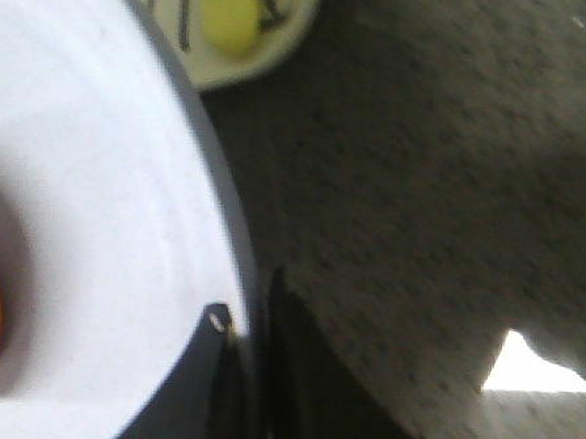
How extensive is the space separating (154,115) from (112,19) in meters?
0.019

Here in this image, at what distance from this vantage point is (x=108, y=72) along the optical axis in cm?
12.0

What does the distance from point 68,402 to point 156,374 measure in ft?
0.097

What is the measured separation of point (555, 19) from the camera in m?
0.165

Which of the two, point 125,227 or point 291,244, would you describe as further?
point 291,244

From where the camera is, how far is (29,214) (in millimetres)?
145

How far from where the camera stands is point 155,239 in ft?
0.417

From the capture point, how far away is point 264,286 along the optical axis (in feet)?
0.691

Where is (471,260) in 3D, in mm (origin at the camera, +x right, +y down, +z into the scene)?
(47, 11, 178)

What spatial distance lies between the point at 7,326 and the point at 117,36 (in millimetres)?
81

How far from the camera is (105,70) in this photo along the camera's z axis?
0.120 meters

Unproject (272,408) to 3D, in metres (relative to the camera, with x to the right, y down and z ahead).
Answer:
(-0.003, 0.029, 0.102)

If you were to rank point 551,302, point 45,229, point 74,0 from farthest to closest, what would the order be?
point 551,302 > point 45,229 > point 74,0

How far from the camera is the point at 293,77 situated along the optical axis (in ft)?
0.664

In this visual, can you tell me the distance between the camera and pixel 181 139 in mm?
100

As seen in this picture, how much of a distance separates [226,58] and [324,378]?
0.473 feet

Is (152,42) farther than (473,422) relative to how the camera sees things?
No

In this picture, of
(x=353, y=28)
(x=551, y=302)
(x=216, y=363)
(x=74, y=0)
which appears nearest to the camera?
(x=216, y=363)

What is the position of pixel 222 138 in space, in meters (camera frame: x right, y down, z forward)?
(-0.024, -0.028, 0.218)

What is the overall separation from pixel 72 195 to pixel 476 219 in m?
0.104

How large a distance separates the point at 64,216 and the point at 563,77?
12.5 centimetres

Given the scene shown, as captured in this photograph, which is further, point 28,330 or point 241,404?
point 28,330

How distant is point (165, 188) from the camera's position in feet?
0.403
